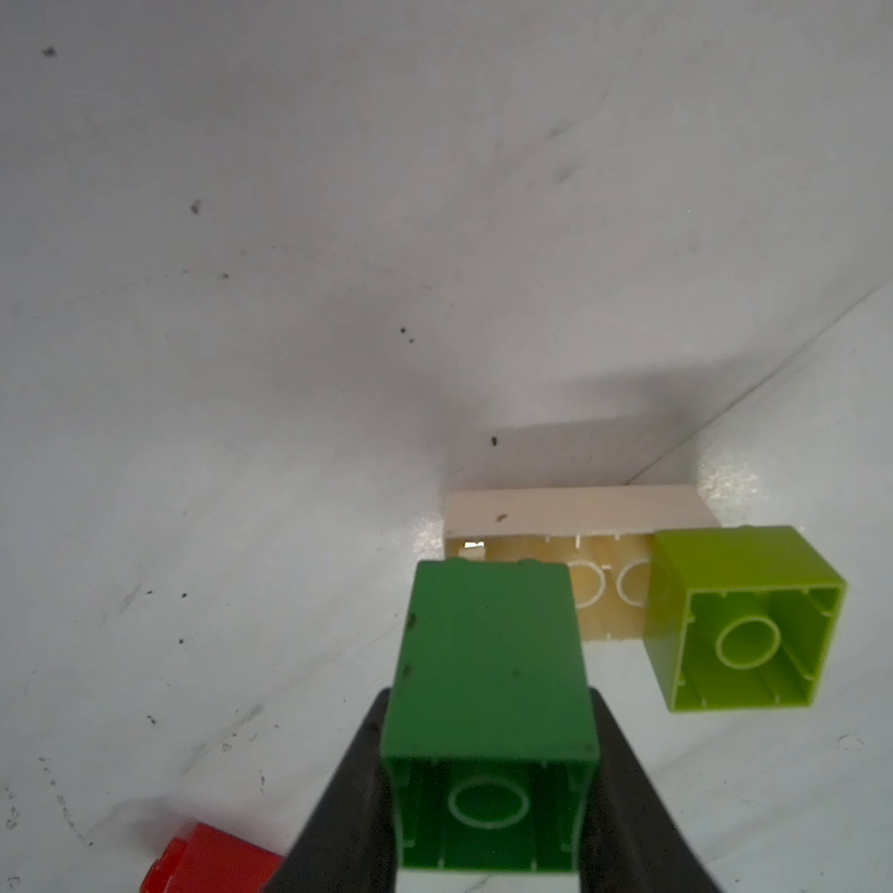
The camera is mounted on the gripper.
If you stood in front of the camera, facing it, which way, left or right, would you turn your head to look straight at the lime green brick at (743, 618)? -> Left
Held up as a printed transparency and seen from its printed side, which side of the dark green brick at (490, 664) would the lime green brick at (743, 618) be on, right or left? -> Right
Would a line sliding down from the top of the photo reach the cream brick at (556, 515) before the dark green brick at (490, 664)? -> Yes
